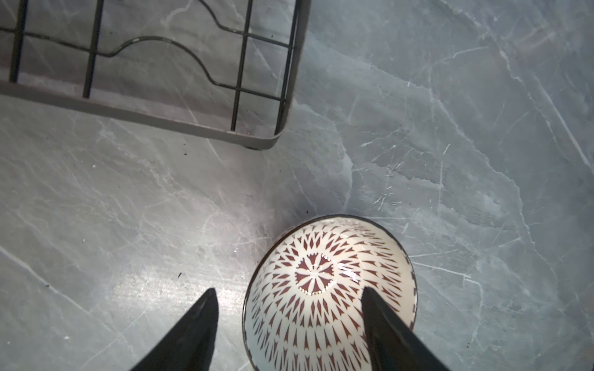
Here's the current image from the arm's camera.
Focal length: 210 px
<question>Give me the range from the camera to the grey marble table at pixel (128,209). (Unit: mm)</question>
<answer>159mm</answer>
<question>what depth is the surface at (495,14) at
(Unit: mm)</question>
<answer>207mm</answer>
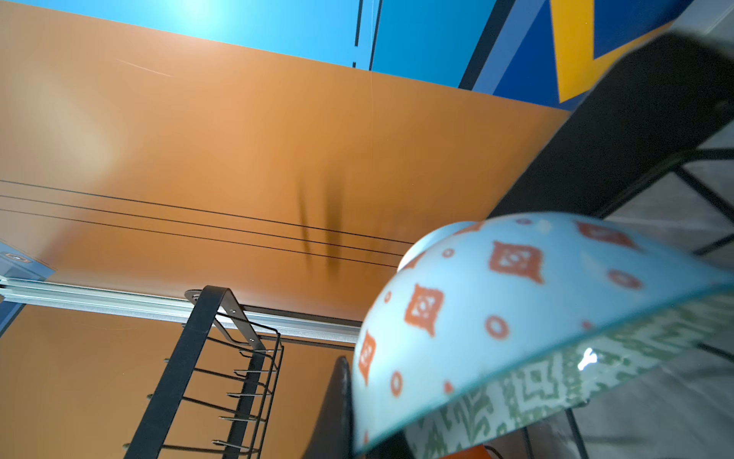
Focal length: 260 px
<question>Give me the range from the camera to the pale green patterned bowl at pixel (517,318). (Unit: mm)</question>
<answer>50mm</answer>
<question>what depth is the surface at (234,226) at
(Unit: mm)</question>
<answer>357mm</answer>
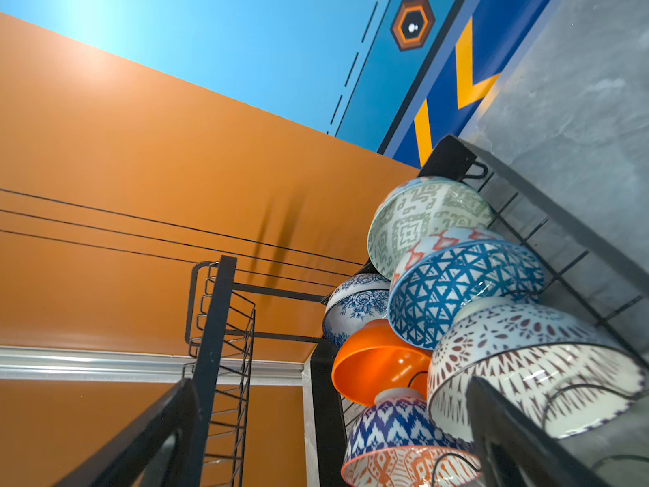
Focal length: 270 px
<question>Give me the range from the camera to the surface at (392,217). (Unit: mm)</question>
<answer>277mm</answer>
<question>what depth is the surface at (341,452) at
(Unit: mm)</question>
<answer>404mm</answer>
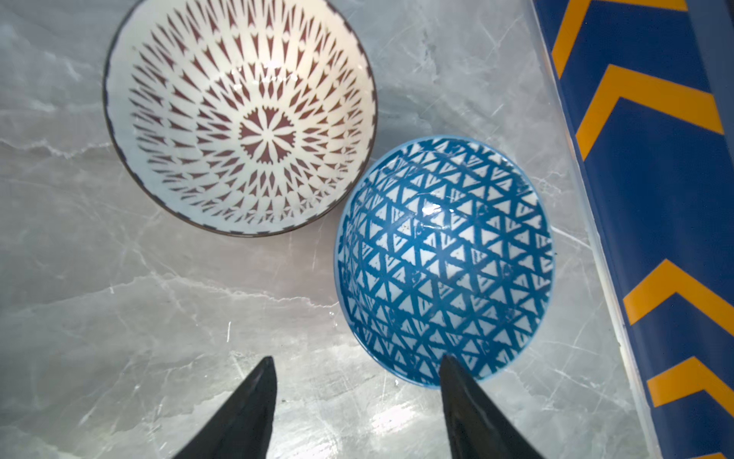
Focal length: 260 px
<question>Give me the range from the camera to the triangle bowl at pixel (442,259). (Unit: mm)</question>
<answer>176mm</answer>
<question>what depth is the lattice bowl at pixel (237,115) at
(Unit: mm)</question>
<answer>154mm</answer>
